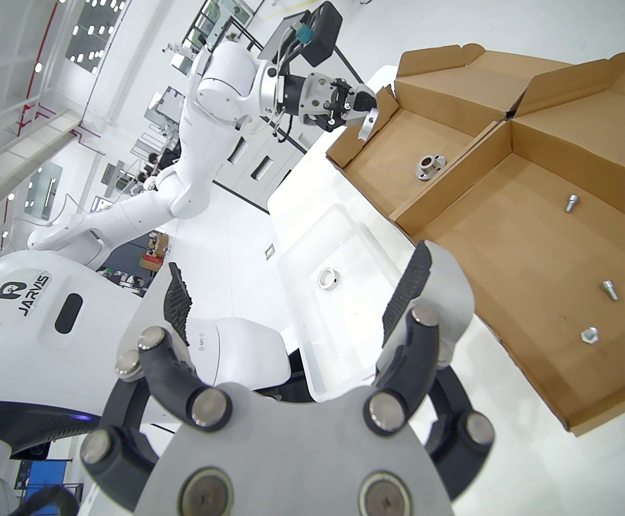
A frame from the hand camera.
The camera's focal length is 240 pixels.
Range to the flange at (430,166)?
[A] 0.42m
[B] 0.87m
A
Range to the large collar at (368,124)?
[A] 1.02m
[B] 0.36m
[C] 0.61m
B
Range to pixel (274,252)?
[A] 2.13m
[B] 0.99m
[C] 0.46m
A
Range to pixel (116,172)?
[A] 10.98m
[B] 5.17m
B
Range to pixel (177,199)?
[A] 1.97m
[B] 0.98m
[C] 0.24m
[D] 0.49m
D
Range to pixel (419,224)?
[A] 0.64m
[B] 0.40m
B
